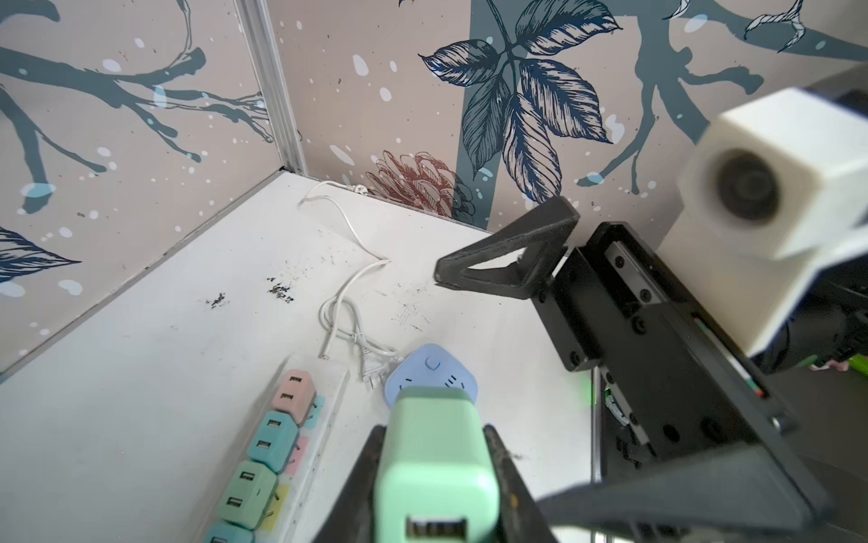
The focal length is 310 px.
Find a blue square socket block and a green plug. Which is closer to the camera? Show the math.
Blue square socket block: at (429, 368), depth: about 39.3 cm
Green plug: at (435, 487), depth: about 6.0 cm
Depths: 6.0 < 39.3
Answer: green plug
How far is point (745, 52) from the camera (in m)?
0.37
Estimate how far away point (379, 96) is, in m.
0.58
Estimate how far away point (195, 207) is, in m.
0.59
